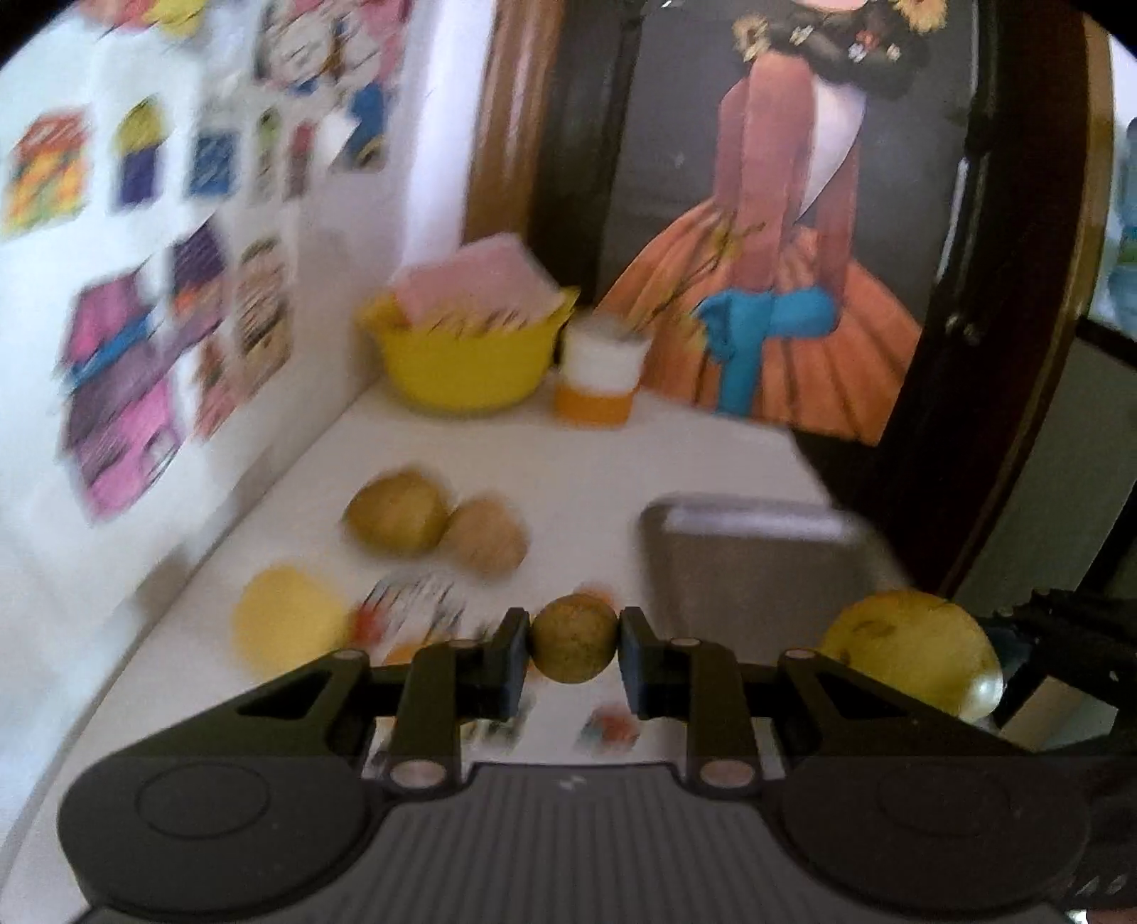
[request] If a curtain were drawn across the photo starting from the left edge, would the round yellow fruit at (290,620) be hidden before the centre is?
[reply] Yes
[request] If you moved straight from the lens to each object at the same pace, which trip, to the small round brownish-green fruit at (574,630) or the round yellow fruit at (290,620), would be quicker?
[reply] The small round brownish-green fruit
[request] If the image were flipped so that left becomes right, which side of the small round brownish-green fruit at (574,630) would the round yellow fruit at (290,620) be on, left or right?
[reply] Right
